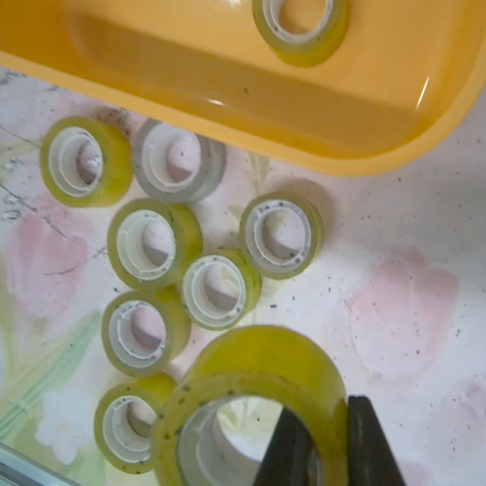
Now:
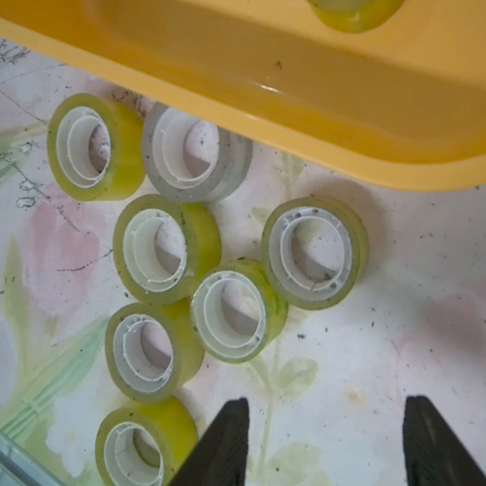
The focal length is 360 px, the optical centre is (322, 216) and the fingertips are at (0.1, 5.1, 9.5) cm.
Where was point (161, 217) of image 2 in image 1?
[150, 217]
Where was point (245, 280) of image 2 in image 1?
[227, 261]
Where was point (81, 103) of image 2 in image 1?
[72, 124]
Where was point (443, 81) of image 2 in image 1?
[371, 103]
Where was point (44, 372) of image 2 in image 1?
[33, 370]
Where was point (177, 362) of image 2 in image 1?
[170, 337]
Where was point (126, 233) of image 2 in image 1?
[119, 233]
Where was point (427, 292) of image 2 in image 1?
[369, 260]
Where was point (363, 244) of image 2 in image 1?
[319, 227]
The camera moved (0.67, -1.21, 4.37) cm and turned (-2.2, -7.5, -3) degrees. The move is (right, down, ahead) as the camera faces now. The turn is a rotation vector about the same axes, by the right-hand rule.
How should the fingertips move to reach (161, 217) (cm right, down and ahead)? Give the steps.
Same point in image 1: (150, 217)
Lens distortion: small
With the camera's turn undone = (150, 217) rotated by (2.2, 7.5, 3) degrees = (205, 196)
Shift in x = 205 - 161 = 44 px
Pixels from centre = 205 - 322 = -117 px
Depth = (focal length * move right - pixels from centre * move ahead) / shift = (360 * 0.67 - (-117) * 4.37) / 44 = (241.2 - (-511.29)) / 44 = 752.49 / 44 = 17.1 cm
Right of the camera = (x - centre x) * depth / focal length = (161 - 322) * 17.1 / 360 = -7.6 cm
Down from the camera = (y - centre y) * depth / focal length = (217 - 216) * 17.1 / 360 = 0.0 cm
Offset = (right, down, depth) - fingertips = (-7.6, 0.0, 17.1) - (0.1, 5.1, 9.5) = (-7.7, -5.1, 7.6) cm
Is that point where the fingertips would close? no
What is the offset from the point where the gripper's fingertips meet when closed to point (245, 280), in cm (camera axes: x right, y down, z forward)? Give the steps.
Same point in image 1: (227, 261)
Lens distortion: small
With the camera's turn undone = (227, 261) rotated by (2.2, 7.5, 3) degrees = (274, 242)
Shift in y = 242 - 280 = -38 px
Pixels from centre = 242 - 216 = 26 px
Depth = (focal length * move down - pixels from centre * move ahead) / shift = (360 * (-1.21) - 26 * 4.37) / (-38) = (-435.6 - 113.62) / (-38) = -549.22 / (-38) = 14.5 cm
Right of the camera ≈ -3.1 cm
Down from the camera ≈ 2.4 cm
Offset = (right, down, depth) - fingertips = (-3.1, 2.4, 14.5) - (0.1, 5.1, 9.5) = (-3.2, -2.7, 5.0) cm
Is that point where the fingertips would close? no
